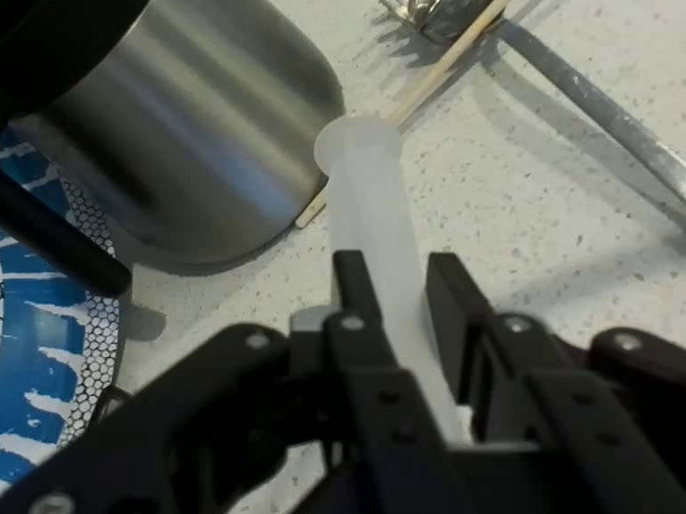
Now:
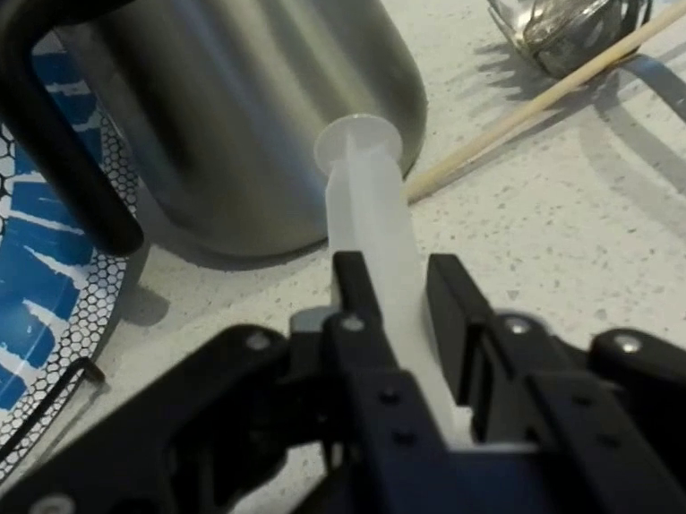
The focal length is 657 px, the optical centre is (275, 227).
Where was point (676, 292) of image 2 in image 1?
[568, 222]
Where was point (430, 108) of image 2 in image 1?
[344, 87]
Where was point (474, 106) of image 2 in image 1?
[382, 78]
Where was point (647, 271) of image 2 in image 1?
[545, 208]
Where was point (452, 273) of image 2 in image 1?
on the gripper
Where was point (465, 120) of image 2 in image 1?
[377, 94]
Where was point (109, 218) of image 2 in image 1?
[98, 268]
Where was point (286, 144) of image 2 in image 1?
[230, 165]
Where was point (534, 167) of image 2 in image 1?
[442, 129]
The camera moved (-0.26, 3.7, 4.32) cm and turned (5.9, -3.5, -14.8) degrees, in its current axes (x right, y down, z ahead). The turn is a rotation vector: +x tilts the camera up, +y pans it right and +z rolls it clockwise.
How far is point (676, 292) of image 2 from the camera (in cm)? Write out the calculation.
Match in image 1: (568, 222)
Lens distortion: small
With the camera's turn undone = (568, 222) rotated by (-5.9, 3.5, 14.8) degrees = (603, 374)
Parallax in y = 374 - 292 = 82 px
Pixels from centre = 374 - 227 = 147 px
Depth = (focal length * move down - pixels from centre * move ahead) / parallax = (657 * 3.7 - 147 * 4.32) / 82 = (2430.9 - 635.04) / 82 = 1795.86 / 82 = 21.9 cm
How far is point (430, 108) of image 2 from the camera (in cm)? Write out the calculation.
Match in image 1: (344, 87)
Lens distortion: small
With the camera's turn undone = (344, 87) rotated by (-5.9, 3.5, 14.8) degrees = (408, 182)
Parallax in y = 182 - 108 = 74 px
Pixels from centre = 182 - 227 = -45 px
Depth = (focal length * move down - pixels from centre * move ahead) / parallax = (657 * 3.7 - (-45) * 4.32) / 74 = (2430.9 - (-194.4)) / 74 = 2625.3 / 74 = 35.5 cm
